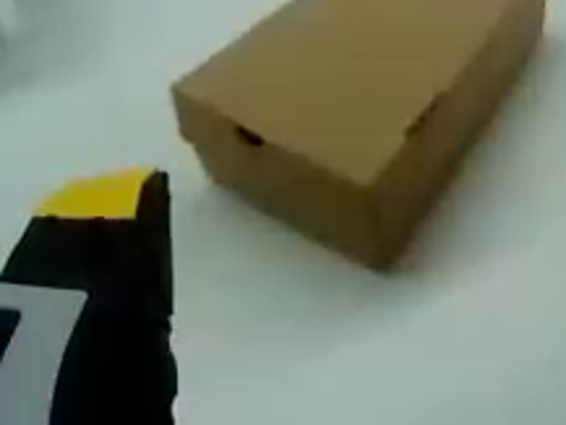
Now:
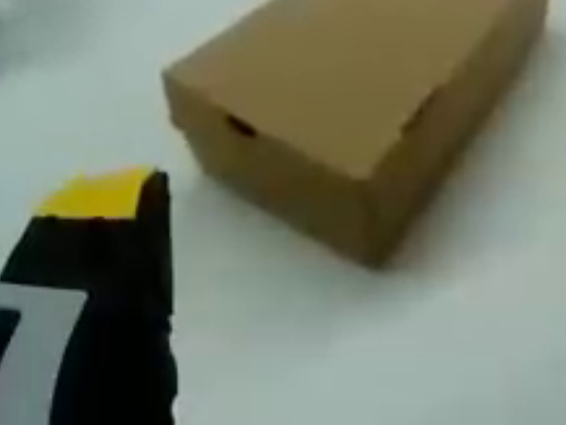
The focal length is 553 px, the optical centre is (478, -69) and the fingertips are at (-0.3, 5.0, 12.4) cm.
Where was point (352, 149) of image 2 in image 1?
[356, 155]
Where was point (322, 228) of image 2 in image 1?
[329, 234]
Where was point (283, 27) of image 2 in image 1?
[286, 38]
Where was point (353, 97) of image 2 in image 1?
[357, 105]
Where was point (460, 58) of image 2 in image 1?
[461, 65]
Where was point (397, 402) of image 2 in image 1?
[404, 402]
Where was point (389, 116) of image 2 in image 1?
[394, 121]
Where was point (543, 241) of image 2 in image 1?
[544, 242]
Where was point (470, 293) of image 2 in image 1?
[472, 298]
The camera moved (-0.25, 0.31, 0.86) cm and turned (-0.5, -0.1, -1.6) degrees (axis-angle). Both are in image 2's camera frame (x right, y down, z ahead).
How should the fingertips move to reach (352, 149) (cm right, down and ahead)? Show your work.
In image 1: (356, 155)
Lens distortion: too large to triangulate
Estimated depth ≈ 25.1 cm
Right of the camera ≈ -6.2 cm
Down from the camera ≈ 10.7 cm
Offset = (right, down, depth) − fingertips = (-6.2, 10.7, 25.1) − (-0.3, 5.0, 12.4) = (-5.9, 5.7, 12.7) cm
Would the fingertips close on that exact spot? no
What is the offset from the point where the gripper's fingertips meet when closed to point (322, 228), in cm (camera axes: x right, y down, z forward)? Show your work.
In image 1: (329, 234)
Lens distortion: too large to triangulate
Estimated depth ≈ 27.4 cm
Right of the camera ≈ -9.0 cm
Down from the camera ≈ 17.0 cm
Offset = (right, down, depth) − fingertips = (-9.0, 17.0, 27.4) − (-0.3, 5.0, 12.4) = (-8.7, 12.0, 15.0) cm
Would the fingertips close on that exact spot? no
